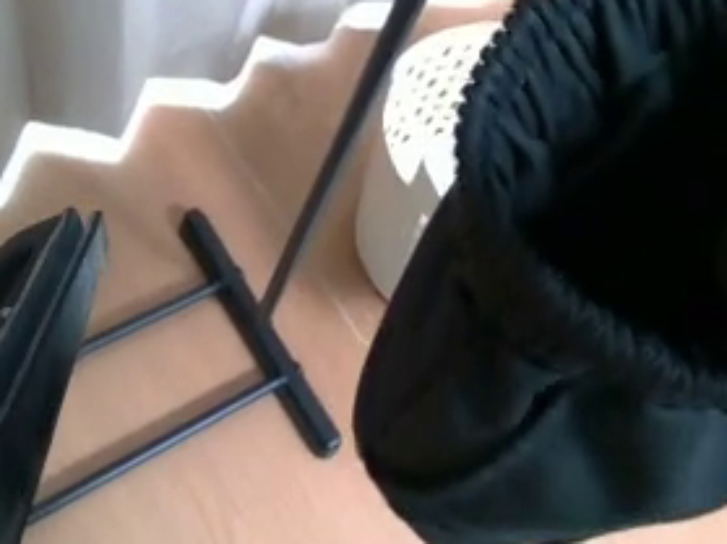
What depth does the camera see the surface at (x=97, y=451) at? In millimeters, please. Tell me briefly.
The surface at (x=97, y=451) has a depth from the camera of 1116 millimeters.
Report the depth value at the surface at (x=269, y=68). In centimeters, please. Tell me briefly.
From where the picture was taken, the surface at (x=269, y=68) is about 150 centimeters away.
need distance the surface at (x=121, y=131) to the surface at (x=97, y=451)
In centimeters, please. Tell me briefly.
The 3D distance between the surface at (x=121, y=131) and the surface at (x=97, y=451) comes to 51 centimeters.
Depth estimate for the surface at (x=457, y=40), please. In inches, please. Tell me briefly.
Looking through the camera, the surface at (x=457, y=40) is about 48 inches away.
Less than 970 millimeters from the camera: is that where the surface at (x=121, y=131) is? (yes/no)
no
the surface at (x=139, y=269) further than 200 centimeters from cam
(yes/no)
no
